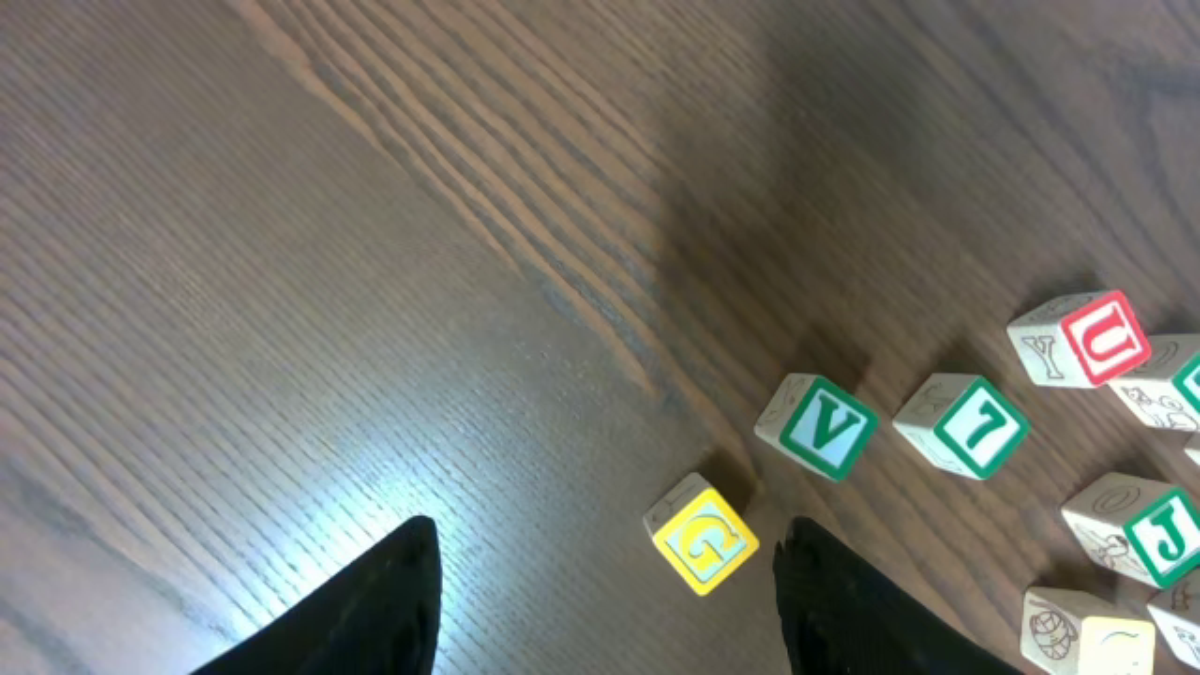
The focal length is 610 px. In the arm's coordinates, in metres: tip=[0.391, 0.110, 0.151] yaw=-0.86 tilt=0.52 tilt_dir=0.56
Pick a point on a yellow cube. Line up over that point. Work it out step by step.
Yellow cube: at (705, 542)
Where the gripper would land: (568, 440)
Gap right in the picture: about 0.051 m
Gap up in the picture: about -0.034 m
Picture right, in the arm's axes = (cos(yaw), sin(yaw)) = (cos(-0.86), sin(-0.86)) = (0.652, -0.758)
Picture up, in the arm's axes = (-sin(yaw), cos(yaw)) = (0.758, 0.652)
Move = gap right * picture right + gap up * picture up = 0.051 * (0.652, -0.758) + (-0.034) * (0.758, 0.652) = (0.007, -0.061) m
Goal = tip + move = (0.391, 0.110) + (0.007, -0.061) = (0.398, 0.049) m
Distance to move = sqrt(0.007^2 + (-0.061)^2) = 0.061 m
Lined up before moving (within 0.02 m)? 0.061 >= 0.02, so no
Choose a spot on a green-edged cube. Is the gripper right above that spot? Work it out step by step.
Green-edged cube: at (814, 424)
Where the gripper would land: (568, 440)
Gap right in the picture: about 0.091 m
Gap up in the picture: about 0.010 m
Picture right, in the arm's axes = (cos(yaw), sin(yaw)) = (cos(-0.86), sin(-0.86)) = (0.652, -0.758)
Picture up, in the arm's axes = (-sin(yaw), cos(yaw)) = (0.758, 0.652)
Move = gap right * picture right + gap up * picture up = 0.091 * (0.652, -0.758) + 0.010 * (0.758, 0.652) = (0.067, -0.062) m
Goal = tip + move = (0.391, 0.110) + (0.067, -0.062) = (0.458, 0.048) m
Distance to move = sqrt(0.067^2 + (-0.062)^2) = 0.091 m
Lined up (within 0.02 m)? 0.091 >= 0.02, so no
